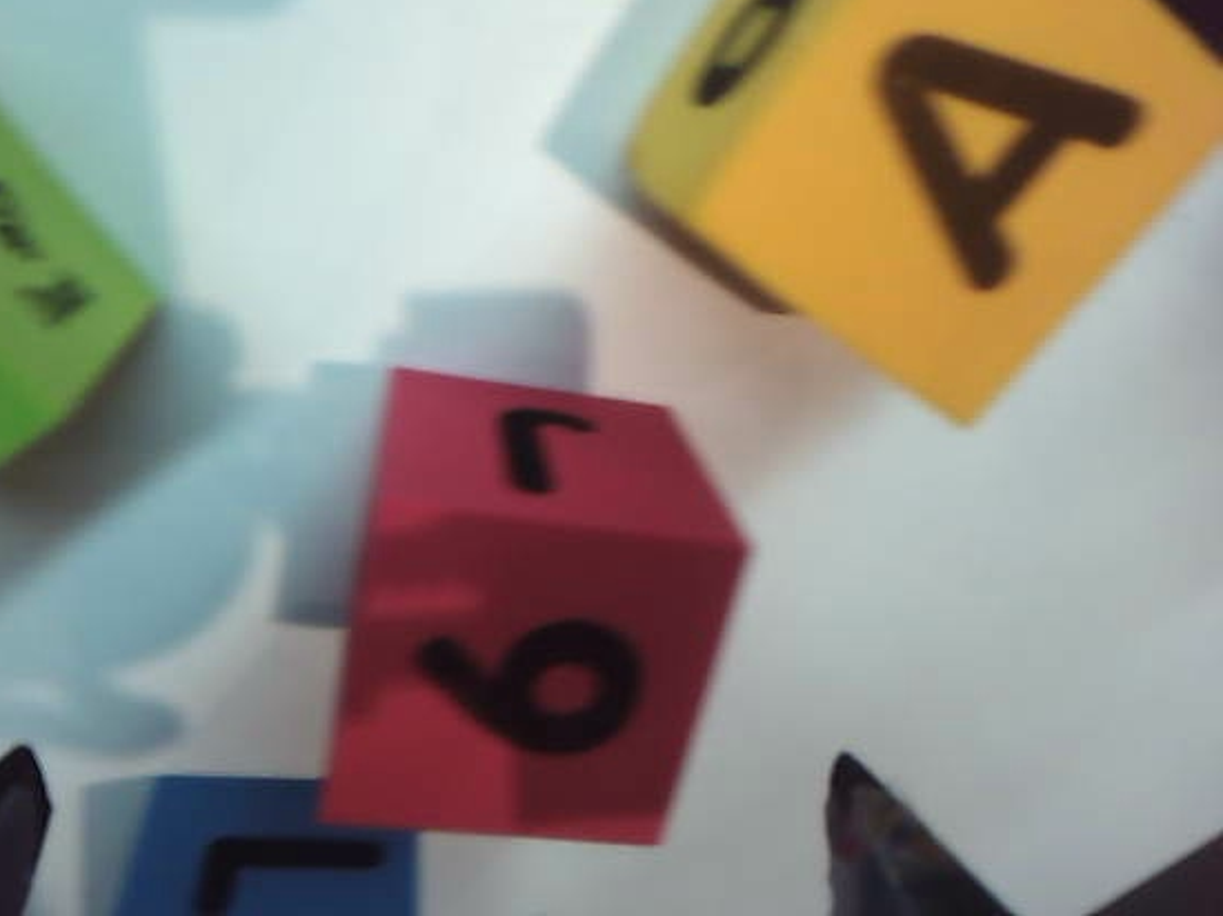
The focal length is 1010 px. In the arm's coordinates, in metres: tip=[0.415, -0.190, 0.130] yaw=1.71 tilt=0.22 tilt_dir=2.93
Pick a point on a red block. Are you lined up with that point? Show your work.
Red block: pixel (534, 608)
Spot straight below the gripper: (437, 617)
Error right in the image ~ 0.012 m
Error up in the image ~ 0.000 m
Image right, in the arm's axes = (cos(yaw), sin(yaw)) = (cos(1.71), sin(1.71)) = (-0.139, 0.990)
Image up, in the arm's axes = (-sin(yaw), cos(yaw)) = (-0.990, -0.139)
Move = error right * image right + error up * image up = 0.012 * (-0.139, 0.990) + 0.000 * (-0.990, -0.139) = (-0.002, 0.012) m
New position = tip + move = (0.415, -0.190) + (-0.002, 0.012) = (0.413, -0.178) m
Distance to move = sqrt((-0.002)**2 + 0.012**2) = 0.012 m
Lined up (within 0.02 m)? 0.012 < 0.02, so yes
